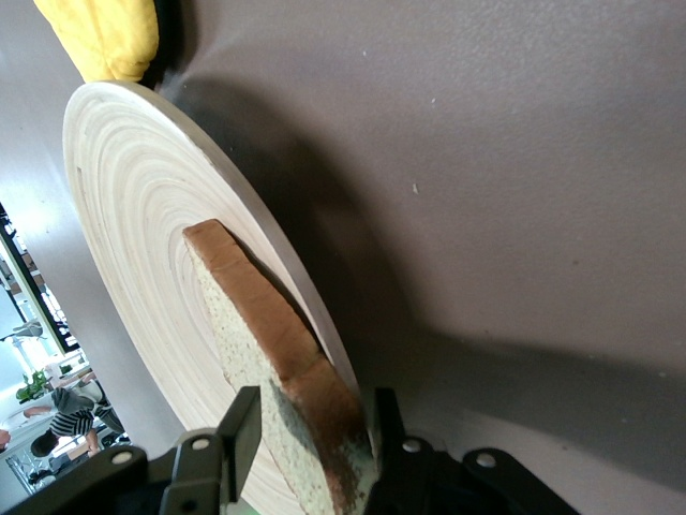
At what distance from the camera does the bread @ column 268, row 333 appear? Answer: 5.6 inches.
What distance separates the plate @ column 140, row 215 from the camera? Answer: 10.4 inches.
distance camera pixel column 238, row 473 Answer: 5.2 inches.
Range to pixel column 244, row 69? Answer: 7.1 inches.
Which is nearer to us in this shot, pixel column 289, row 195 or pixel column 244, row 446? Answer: Pixel column 244, row 446.
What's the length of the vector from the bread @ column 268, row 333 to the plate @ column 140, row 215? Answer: 6.6 inches.
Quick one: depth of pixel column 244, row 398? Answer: 5.8 inches.
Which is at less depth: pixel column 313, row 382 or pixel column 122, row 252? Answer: Pixel column 313, row 382.
